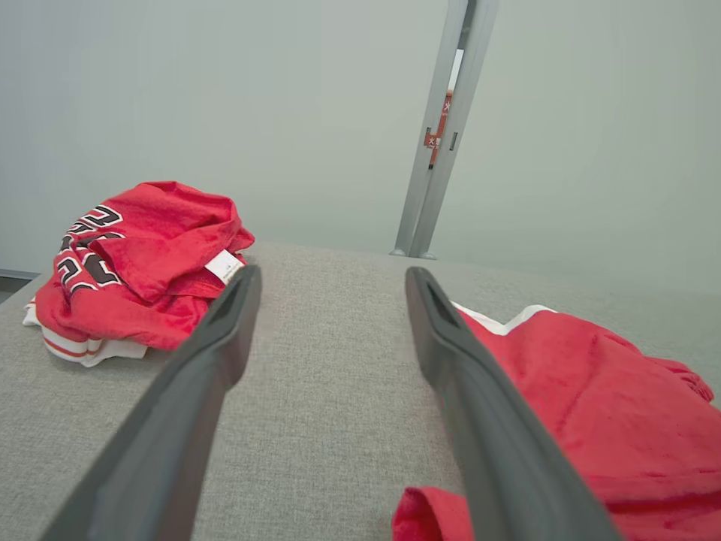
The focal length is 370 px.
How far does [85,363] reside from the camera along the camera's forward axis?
9.44 inches

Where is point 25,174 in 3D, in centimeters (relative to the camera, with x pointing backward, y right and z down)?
(-64.7, -67.2, -19.3)

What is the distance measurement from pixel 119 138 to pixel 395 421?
2.327 feet

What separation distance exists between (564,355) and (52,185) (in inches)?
35.12

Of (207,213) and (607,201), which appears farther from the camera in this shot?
(607,201)

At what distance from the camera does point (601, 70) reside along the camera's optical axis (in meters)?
0.679

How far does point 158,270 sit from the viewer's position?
0.292 metres

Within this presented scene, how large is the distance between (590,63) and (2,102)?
107.9 centimetres

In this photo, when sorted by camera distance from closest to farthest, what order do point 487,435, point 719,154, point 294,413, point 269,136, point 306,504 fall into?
point 487,435 < point 306,504 < point 294,413 < point 269,136 < point 719,154

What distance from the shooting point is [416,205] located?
772 millimetres

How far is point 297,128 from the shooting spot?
670 millimetres

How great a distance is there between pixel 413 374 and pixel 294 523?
138 mm

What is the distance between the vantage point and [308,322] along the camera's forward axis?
329 millimetres

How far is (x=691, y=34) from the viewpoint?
665 mm

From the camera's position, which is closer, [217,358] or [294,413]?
[217,358]

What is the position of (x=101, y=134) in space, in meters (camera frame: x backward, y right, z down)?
(-0.631, -0.492, -0.258)

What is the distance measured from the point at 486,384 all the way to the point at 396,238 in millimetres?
737

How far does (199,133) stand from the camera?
65.3cm

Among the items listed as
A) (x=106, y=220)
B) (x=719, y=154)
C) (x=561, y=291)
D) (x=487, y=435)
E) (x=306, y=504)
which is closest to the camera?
(x=487, y=435)

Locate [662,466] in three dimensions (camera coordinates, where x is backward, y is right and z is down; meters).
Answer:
(-0.202, 0.156, 0.102)

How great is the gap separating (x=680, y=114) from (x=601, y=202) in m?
0.208

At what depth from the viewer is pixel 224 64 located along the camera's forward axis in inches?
23.82

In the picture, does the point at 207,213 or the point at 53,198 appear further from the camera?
the point at 53,198
